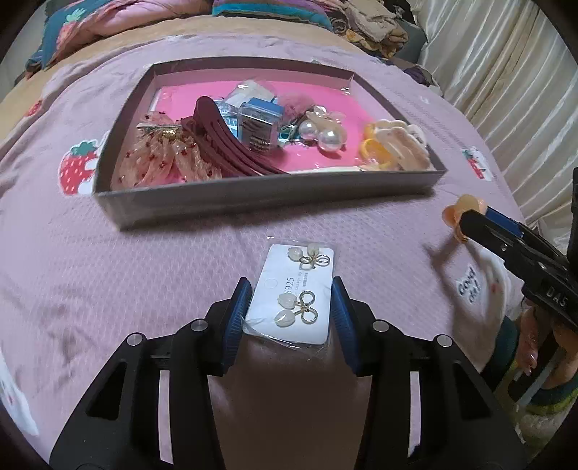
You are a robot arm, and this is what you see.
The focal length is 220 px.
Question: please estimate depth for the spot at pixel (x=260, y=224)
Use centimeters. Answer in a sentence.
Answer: The distance between the lens and the spot at pixel (x=260, y=224) is 14.7 cm.

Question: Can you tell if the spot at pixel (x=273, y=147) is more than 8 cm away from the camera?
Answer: yep

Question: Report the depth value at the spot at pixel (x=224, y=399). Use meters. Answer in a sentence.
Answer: Looking through the camera, the spot at pixel (x=224, y=399) is about 0.091 m away.

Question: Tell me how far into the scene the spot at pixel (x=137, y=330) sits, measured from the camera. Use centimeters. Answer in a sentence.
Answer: The distance between the lens and the spot at pixel (x=137, y=330) is 9.6 cm.

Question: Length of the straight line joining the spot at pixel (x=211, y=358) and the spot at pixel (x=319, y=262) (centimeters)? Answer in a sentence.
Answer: The direct distance between the spot at pixel (x=211, y=358) and the spot at pixel (x=319, y=262) works out to 8.5 cm.

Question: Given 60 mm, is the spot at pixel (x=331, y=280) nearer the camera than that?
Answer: nope

